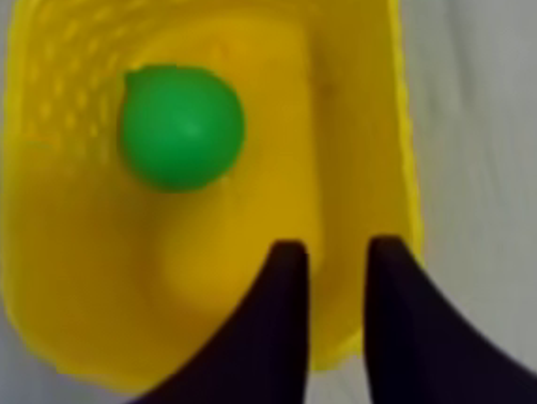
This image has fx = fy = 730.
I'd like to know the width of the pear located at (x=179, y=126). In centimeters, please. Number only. 7
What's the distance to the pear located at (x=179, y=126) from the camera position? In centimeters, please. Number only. 37
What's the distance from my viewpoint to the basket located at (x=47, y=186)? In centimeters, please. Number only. 34
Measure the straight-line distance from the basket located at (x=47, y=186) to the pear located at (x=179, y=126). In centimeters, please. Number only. 7
